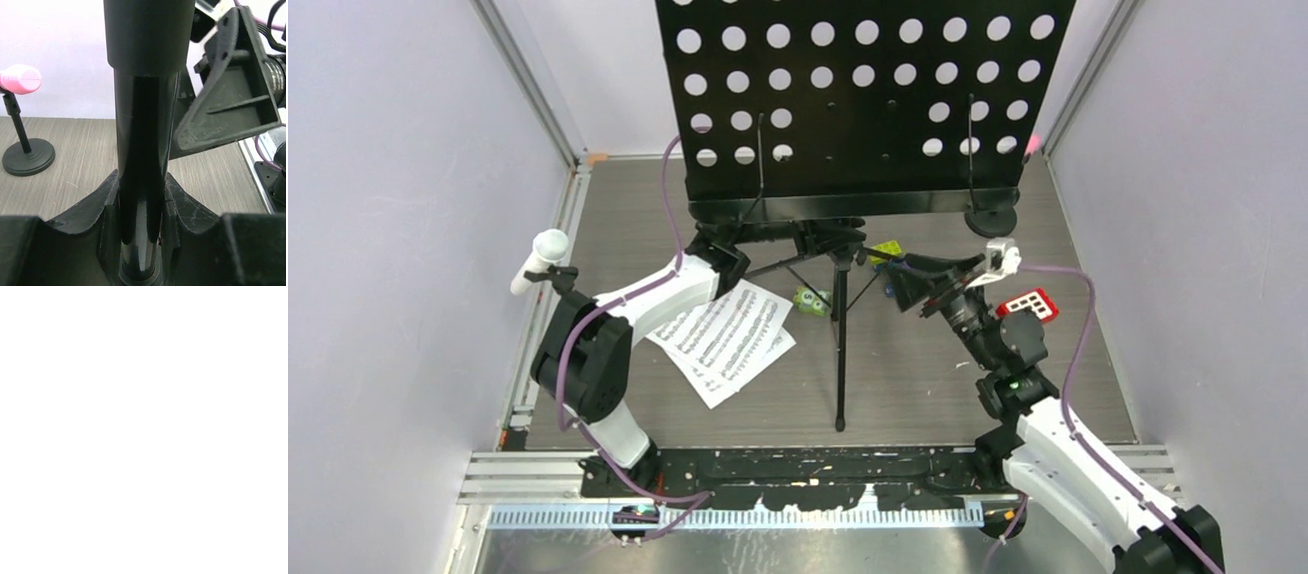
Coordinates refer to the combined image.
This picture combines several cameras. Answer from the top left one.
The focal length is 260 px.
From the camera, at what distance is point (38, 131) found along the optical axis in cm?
66.4

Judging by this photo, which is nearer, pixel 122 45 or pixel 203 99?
pixel 122 45

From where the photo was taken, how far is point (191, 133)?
0.18m

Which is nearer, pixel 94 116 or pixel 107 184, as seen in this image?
pixel 107 184

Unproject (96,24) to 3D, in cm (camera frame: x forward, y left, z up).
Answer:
(59.1, 10.6, 27.1)

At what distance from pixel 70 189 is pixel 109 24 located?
0.49 metres

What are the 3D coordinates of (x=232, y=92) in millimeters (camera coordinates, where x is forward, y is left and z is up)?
(194, -68, 38)

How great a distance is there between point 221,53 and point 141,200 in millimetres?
143

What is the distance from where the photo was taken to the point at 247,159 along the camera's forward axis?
0.60 m

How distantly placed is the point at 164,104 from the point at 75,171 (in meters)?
0.51

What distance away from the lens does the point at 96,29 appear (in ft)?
1.96

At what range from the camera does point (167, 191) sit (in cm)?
10.7

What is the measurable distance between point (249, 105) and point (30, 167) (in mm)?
480

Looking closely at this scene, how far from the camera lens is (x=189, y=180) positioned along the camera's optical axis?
55.3 centimetres

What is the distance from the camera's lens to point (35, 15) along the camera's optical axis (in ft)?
1.90

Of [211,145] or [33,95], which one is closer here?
[211,145]

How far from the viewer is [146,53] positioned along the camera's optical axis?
0.07m
